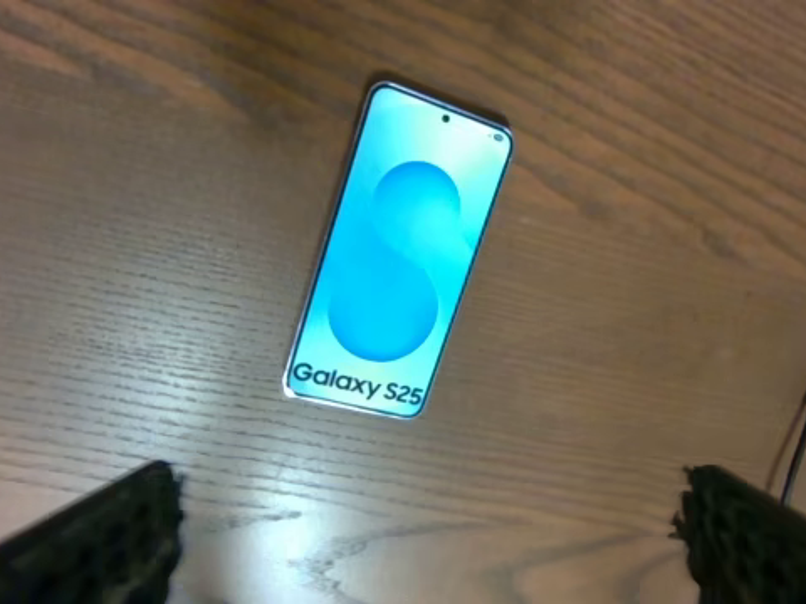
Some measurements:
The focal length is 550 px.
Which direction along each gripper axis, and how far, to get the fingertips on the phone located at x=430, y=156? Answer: Right: 0.001 metres, up: 0.024 metres, forward: 0.175 metres
